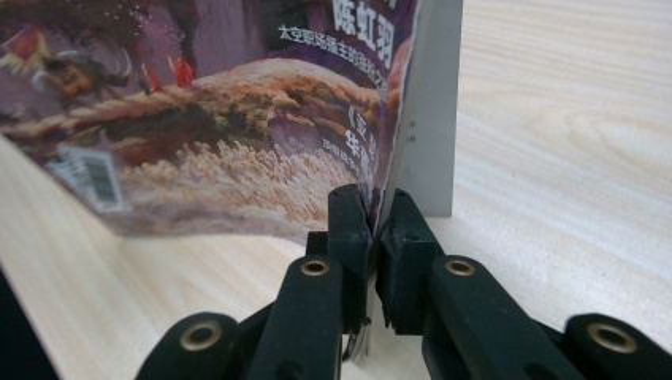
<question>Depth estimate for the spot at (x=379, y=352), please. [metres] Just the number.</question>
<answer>0.141</answer>
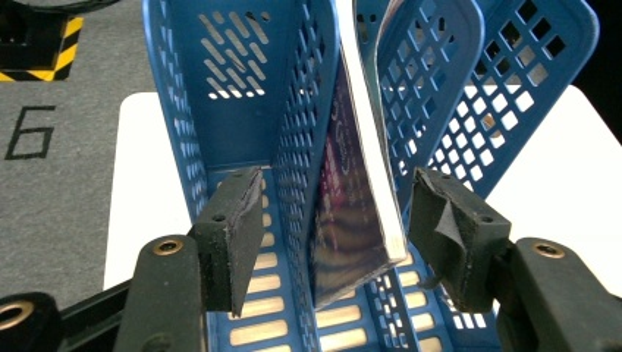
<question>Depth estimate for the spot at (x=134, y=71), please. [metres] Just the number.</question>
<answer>1.215</answer>
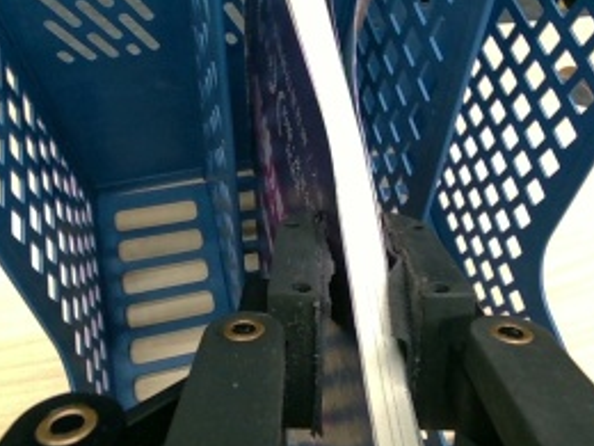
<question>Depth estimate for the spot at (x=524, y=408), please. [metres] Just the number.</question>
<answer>0.057</answer>
